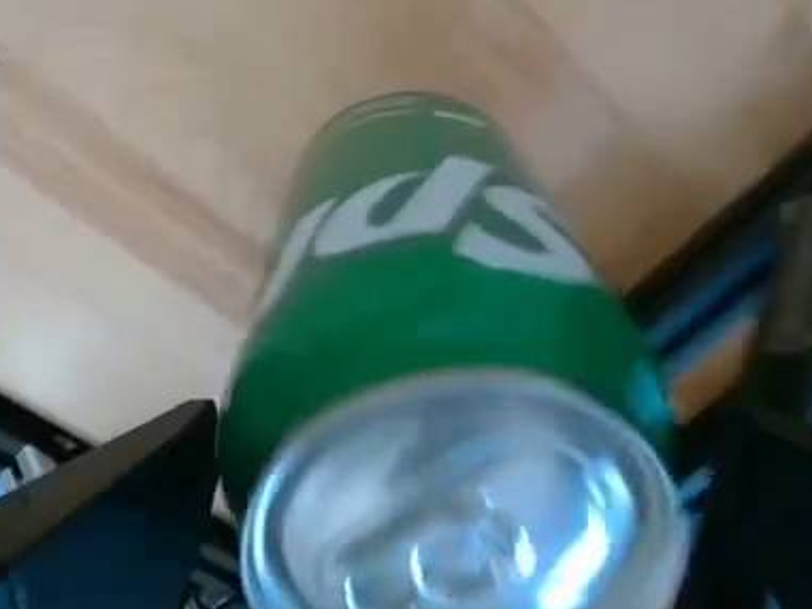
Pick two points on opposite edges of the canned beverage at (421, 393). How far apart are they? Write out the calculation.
Physical span ≈ 5.9 cm
Endpoints: (223, 432), (645, 350)
Span in the image = √((645 - 223)² + (432 - 350)²) = 430 px
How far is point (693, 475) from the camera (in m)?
0.211
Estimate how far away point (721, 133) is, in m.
0.189
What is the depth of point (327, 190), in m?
0.128
